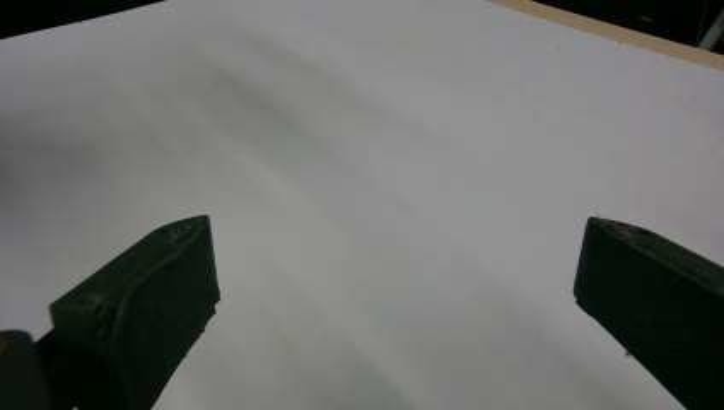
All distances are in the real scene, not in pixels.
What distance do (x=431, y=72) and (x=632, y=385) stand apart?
0.25m

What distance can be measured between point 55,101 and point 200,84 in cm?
10.8

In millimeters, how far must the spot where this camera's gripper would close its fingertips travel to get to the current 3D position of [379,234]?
83

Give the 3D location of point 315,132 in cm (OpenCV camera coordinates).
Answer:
(-3.1, -5.1, 25.6)

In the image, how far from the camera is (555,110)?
27.2 cm

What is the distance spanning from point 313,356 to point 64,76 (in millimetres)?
328

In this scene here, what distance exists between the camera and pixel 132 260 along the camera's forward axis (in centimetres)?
6.7

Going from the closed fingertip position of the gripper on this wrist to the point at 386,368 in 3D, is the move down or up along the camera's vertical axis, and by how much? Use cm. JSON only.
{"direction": "down", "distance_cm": 5.7}

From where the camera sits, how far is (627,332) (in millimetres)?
75

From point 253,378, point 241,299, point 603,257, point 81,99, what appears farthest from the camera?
point 81,99

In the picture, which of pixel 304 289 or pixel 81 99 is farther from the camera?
pixel 81 99

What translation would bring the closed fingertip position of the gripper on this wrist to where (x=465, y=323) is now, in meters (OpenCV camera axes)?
(0.037, 0.043, 0.049)

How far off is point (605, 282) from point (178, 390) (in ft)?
0.49

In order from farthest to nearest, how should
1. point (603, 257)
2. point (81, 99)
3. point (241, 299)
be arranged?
point (81, 99), point (241, 299), point (603, 257)

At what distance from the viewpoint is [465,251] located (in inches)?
7.37

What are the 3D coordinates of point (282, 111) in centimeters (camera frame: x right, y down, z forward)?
(-5.7, -6.9, 27.3)

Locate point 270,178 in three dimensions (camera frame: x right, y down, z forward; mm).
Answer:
(-54, -16, 225)

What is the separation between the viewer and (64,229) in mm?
199

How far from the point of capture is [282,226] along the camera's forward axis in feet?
0.66

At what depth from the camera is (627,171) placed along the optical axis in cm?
22.7

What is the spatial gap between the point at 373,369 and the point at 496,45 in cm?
31.7

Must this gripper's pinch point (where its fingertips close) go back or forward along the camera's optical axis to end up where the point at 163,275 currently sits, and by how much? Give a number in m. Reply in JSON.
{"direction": "back", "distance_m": 0.046}

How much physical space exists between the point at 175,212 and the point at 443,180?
0.15 meters

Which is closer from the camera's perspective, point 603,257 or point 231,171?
point 603,257

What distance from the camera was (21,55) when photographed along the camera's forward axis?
333mm

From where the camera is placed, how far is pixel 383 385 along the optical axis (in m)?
0.14

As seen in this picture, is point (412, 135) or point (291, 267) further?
point (412, 135)
